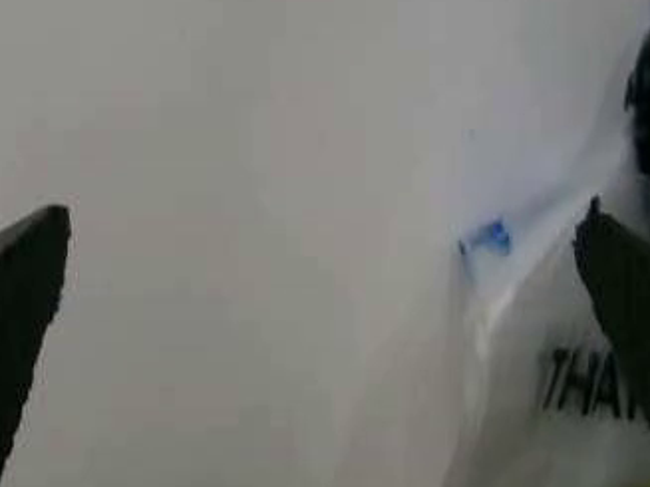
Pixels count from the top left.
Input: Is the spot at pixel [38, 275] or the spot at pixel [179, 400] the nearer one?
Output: The spot at pixel [38, 275].
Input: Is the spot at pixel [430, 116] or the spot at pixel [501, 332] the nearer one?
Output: The spot at pixel [501, 332].
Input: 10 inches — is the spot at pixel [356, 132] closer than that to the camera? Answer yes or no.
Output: No.
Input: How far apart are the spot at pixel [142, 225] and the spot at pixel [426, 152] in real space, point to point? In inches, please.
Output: Roughly 7.1 inches.
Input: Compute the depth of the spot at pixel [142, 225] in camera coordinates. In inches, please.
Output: Roughly 15.2 inches.
